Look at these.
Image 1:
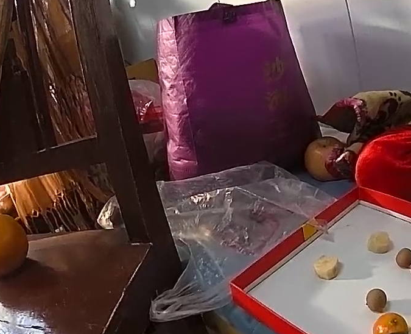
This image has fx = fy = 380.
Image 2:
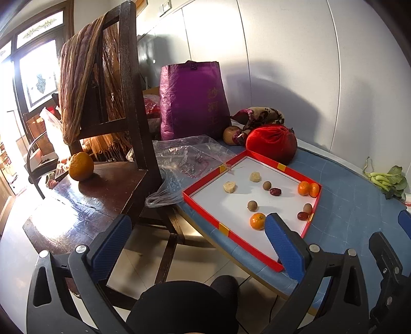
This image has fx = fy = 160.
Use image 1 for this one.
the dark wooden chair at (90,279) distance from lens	40.4 centimetres
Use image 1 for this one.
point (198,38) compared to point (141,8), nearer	point (198,38)
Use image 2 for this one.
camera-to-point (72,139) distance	37.9 centimetres
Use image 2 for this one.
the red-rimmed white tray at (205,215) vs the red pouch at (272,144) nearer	the red-rimmed white tray
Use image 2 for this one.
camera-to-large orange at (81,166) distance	36.8 centimetres
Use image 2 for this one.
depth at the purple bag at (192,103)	49.2 centimetres
